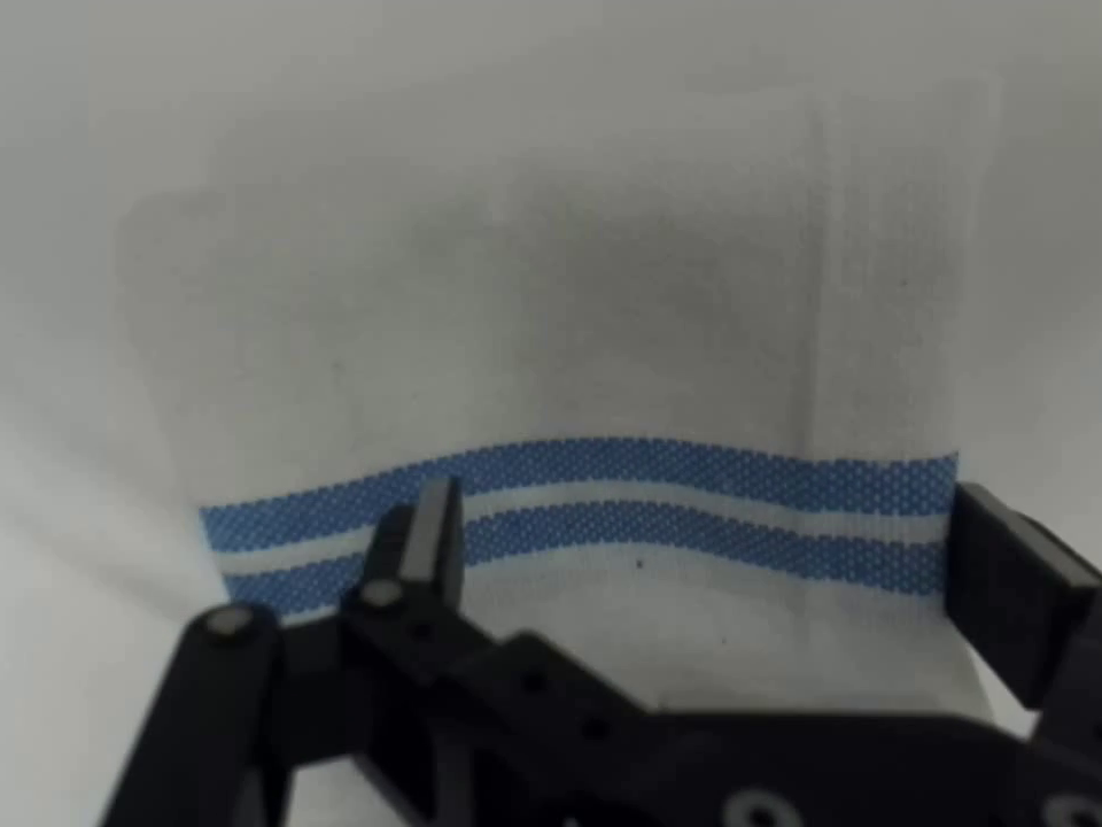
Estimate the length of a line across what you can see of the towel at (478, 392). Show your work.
Actual size ≈ 16.3 cm
Opposite edges: (150, 389), (951, 398)
Apparent size = sqrt((951 - 150)^2 + (398 - 389)^2) = 801 px
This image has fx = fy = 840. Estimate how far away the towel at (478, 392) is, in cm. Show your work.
Distance = focal length * actual size / apparent size = 840 * 16.3 / 801 = 17.1 cm
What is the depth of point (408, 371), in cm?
18.0
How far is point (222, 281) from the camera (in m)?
0.171
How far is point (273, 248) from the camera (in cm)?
17.1
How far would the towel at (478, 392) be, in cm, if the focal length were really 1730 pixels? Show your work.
Distance = focal length * actual size / apparent size = 1730 * 16.3 / 801 = 35.2 cm
